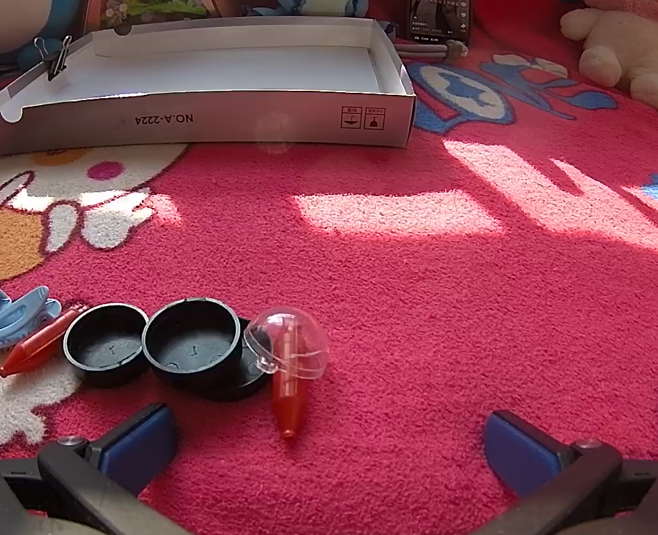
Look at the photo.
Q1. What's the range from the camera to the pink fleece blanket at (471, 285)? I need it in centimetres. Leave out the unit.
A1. 20.4

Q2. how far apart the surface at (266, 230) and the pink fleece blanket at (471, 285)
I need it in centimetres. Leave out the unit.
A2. 9.8

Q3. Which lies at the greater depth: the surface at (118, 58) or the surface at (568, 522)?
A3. surface at (118, 58)

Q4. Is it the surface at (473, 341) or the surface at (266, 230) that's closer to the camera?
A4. surface at (473, 341)

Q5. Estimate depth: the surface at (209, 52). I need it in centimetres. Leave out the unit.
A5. 44.5

